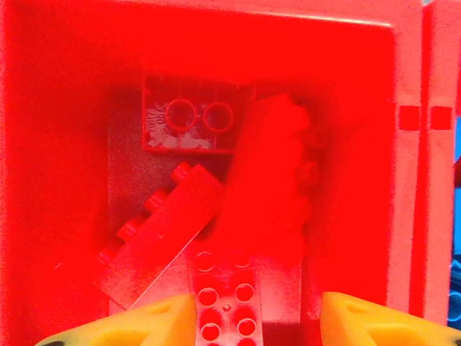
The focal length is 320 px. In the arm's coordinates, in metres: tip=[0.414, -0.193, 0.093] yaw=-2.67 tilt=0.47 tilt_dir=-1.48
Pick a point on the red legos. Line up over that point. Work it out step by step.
Red legos: at (233, 200)
Where the gripper would land: (237, 271)
Error right in the image: about -0.002 m
Error up in the image: about 0.031 m
Image right, in the arm's axes = (cos(yaw), sin(yaw)) = (cos(-2.67), sin(-2.67)) = (-0.891, -0.454)
Image up, in the arm's axes = (-sin(yaw), cos(yaw)) = (0.454, -0.891)
Move = error right * image right + error up * image up = -0.002 * (-0.891, -0.454) + 0.031 * (0.454, -0.891) = (0.016, -0.027) m
Target = tip + move = (0.414, -0.193) + (0.016, -0.027) = (0.430, -0.220) m
Length of the move = sqrt(0.016^2 + (-0.027)^2) = 0.031 m
Lined up to begin with (within 0.02 m)? 0.031 >= 0.02, so no
